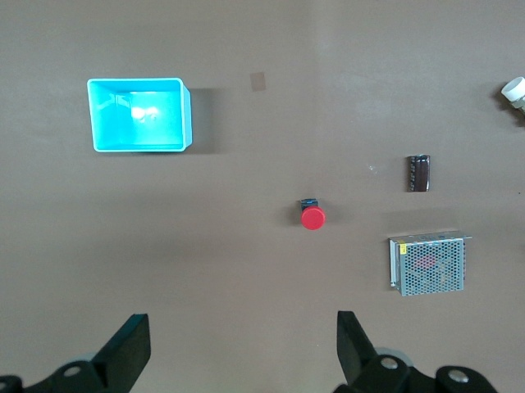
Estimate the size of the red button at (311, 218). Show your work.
Real size ≈ 3.8 cm
Edges: (301, 218), (325, 218)
Size in the image = 325 − 301 = 24 px
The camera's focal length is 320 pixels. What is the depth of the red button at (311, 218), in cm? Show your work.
Depth = focal length × real size ÷ size in the image = 320 × 3.8 ÷ 24 = 50.7 cm
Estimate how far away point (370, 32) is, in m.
0.516
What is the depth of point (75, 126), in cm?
55.1
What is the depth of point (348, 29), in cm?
51.5
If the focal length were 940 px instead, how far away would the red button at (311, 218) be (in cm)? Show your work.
Depth = focal length × real size ÷ size in the image = 940 × 3.8 ÷ 24 = 148.8 cm
